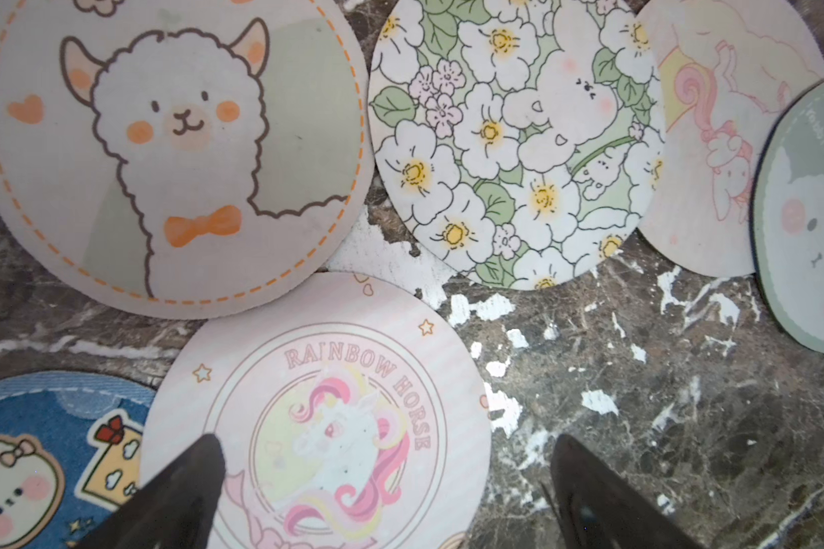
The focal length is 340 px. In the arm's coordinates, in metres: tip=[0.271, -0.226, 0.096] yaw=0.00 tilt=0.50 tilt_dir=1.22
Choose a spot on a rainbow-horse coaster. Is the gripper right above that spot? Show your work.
Rainbow-horse coaster: at (330, 371)
Spot straight below the gripper: (359, 362)
Gap right in the picture ≈ -0.014 m
Gap up in the picture ≈ -0.004 m
Picture right, in the arm's axes = (cos(yaw), sin(yaw)) = (cos(0.00), sin(0.00)) = (1.000, 0.000)
Picture up, in the arm's axes = (-sin(yaw), cos(yaw)) = (0.000, 1.000)
Move = gap right × picture right + gap up × picture up = -0.014 × (1.000, 0.000) + (-0.004) × (0.000, 1.000) = (-0.014, -0.004) m
Target = tip + move = (0.271, -0.226) + (-0.014, -0.004) = (0.257, -0.230) m
Distance to move = √((-0.014)² + (-0.004)²) = 0.015 m
Lined up (within 0.02 m)? 0.015 < 0.02, so yes
